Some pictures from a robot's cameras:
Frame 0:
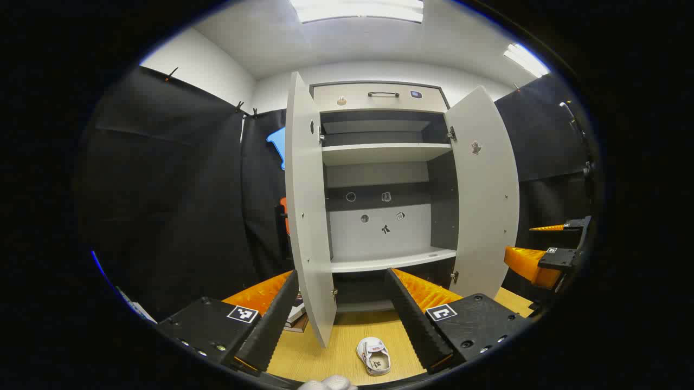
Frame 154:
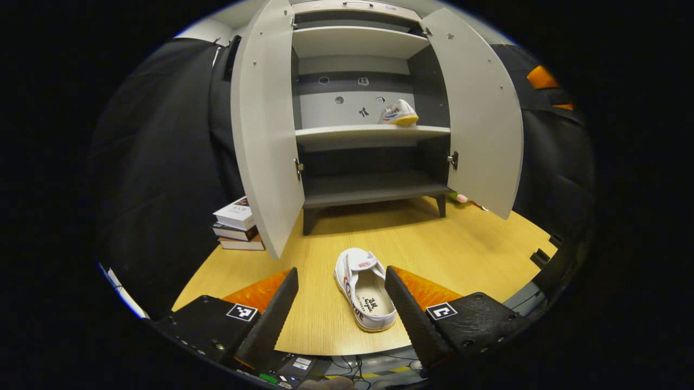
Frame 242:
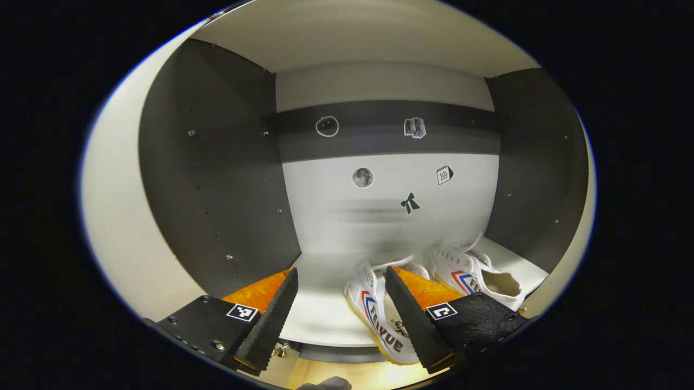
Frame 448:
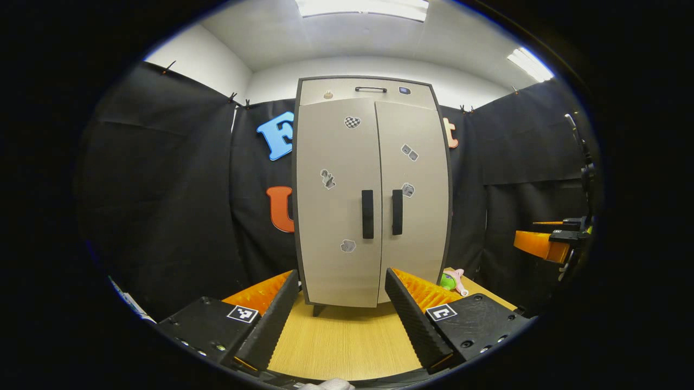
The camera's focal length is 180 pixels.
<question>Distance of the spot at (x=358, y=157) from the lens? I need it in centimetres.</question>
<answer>44.3 centimeters</answer>
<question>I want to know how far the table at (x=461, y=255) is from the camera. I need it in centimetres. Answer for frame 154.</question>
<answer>33.2 centimeters</answer>
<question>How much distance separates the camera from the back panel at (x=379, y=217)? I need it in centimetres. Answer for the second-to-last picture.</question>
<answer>33.6 centimeters</answer>
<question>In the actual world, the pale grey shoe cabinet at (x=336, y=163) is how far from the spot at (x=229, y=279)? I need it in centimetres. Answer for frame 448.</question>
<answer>96.2 centimeters</answer>
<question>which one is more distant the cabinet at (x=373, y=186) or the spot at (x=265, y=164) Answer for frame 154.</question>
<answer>the cabinet at (x=373, y=186)</answer>
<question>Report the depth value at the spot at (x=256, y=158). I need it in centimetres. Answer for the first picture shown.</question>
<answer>93.4 centimeters</answer>
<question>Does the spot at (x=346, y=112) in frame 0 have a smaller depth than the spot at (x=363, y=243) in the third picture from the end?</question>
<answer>no</answer>
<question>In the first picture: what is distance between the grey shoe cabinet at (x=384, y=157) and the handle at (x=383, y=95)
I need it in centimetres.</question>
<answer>27.1 centimeters</answer>
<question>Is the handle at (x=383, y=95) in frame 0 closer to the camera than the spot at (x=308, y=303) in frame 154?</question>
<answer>no</answer>
